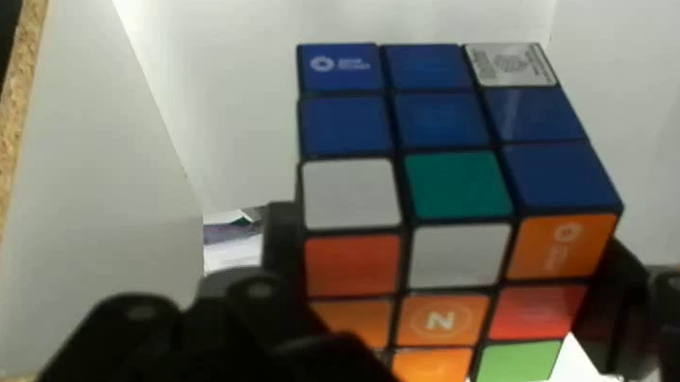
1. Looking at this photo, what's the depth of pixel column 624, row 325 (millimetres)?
Approximately 132 millimetres.
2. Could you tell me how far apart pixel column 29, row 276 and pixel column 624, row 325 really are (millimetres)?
roughly 183 millimetres
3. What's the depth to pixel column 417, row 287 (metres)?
The camera is 0.14 metres from pixel column 417, row 287.
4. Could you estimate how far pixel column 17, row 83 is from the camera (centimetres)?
27 centimetres from the camera.
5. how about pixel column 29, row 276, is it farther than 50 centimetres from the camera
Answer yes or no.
no
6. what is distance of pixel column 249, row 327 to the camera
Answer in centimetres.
Looks like 11 centimetres.
